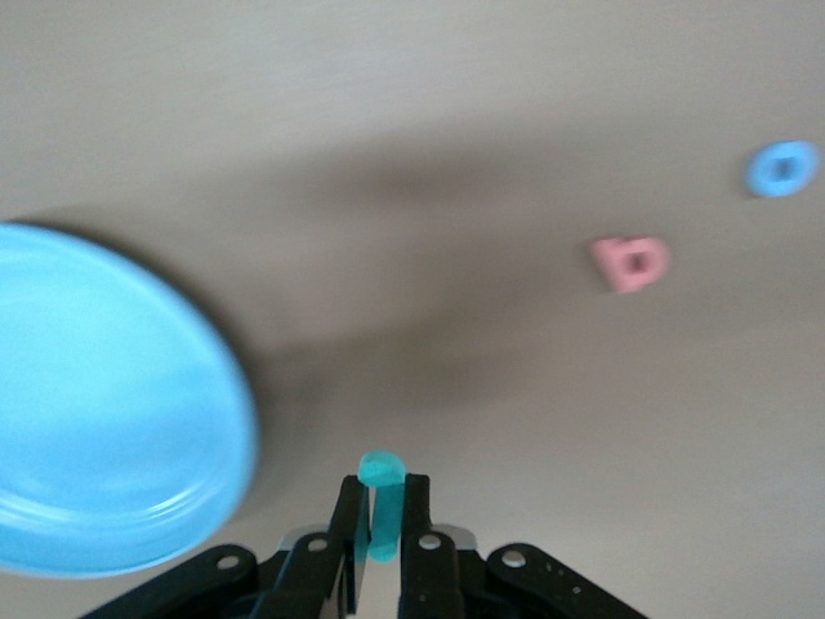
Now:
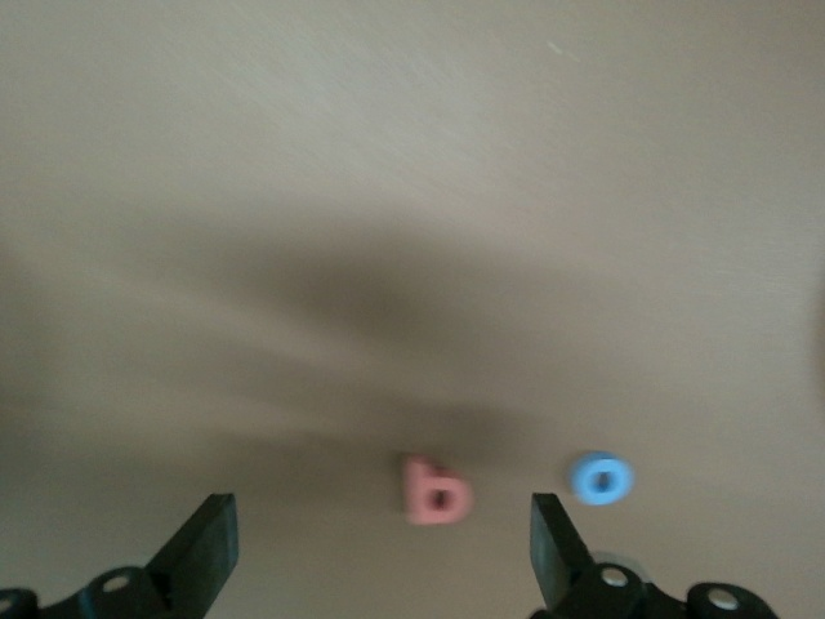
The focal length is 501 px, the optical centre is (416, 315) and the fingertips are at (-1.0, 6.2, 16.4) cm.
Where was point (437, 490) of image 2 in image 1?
[631, 254]
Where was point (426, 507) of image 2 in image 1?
[628, 274]
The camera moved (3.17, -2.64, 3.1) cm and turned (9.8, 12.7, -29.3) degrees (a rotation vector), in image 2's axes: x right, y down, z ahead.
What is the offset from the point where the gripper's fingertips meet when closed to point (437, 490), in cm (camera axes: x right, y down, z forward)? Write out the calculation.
Same point in image 1: (631, 254)
Lens distortion: small
With the camera's turn undone = (631, 254) rotated by (-9.8, -12.7, 29.3) degrees = (496, 418)
Parallax in y = 418 - 490 = -72 px
Pixels from centre = 418 - 315 = 103 px
Depth = (focal length × move down - pixels from centre × move ahead) / parallax = (501 × (-2.64) - 103 × 3.1) / (-72) = (-1322.64 - 319.3) / (-72) = -1641.94 / (-72) = 22.8 cm
Right of the camera = (x - centre x) × depth / focal length = (437 - 416) × 22.8 / 501 = 1.0 cm
Down from the camera = (y - centre y) × depth / focal length = (490 - 315) × 22.8 / 501 = 8.0 cm
From the fingertips = (right, down, depth) - fingertips = (1.0, 8.0, 22.8) - (-1.0, 6.2, 16.4) = (2.0, 1.8, 6.4) cm
Between the fingers? no
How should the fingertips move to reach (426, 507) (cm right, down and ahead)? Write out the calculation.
Same point in image 1: (628, 274)
Lens distortion: small
With the camera's turn undone = (628, 274) rotated by (-9.8, -12.7, 29.3) degrees = (485, 433)
Parallax in y = 433 - 507 = -74 px
Pixels from centre = 433 - 315 = 118 px
Depth = (focal length × move down - pixels from centre × move ahead) / parallax = (501 × (-2.64) - 118 × 3.1) / (-74) = (-1322.64 - 365.8) / (-74) = -1688.44 / (-74) = 22.8 cm
Right of the camera = (x - centre x) × depth / focal length = (426 - 416) × 22.8 / 501 = 0.5 cm
Down from the camera = (y - centre y) × depth / focal length = (507 - 315) × 22.8 / 501 = 8.7 cm
From the fingertips = (right, down, depth) - fingertips = (0.5, 8.7, 22.8) - (-1.0, 6.2, 16.4) = (1.5, 2.5, 6.4) cm
Between the fingers? no
